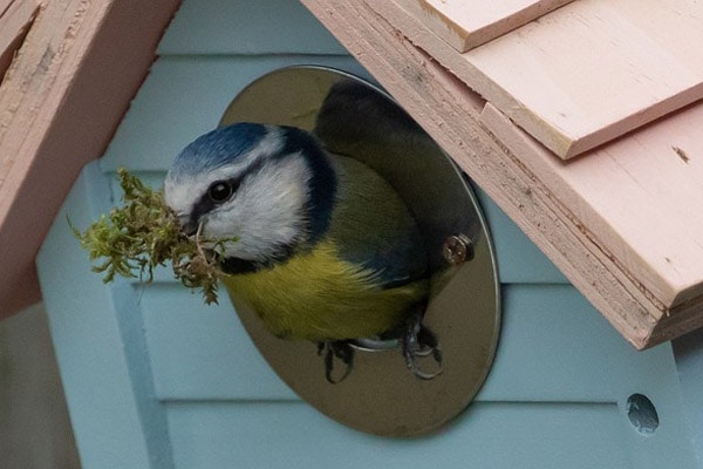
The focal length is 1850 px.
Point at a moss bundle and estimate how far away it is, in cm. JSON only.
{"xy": [149, 242], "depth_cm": 30.0}
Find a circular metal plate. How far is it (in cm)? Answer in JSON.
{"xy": [435, 215], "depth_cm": 30.9}
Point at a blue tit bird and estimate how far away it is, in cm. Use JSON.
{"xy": [302, 233], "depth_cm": 31.1}
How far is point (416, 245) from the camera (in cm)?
31.1
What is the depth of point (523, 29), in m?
0.262
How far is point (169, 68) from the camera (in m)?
0.332
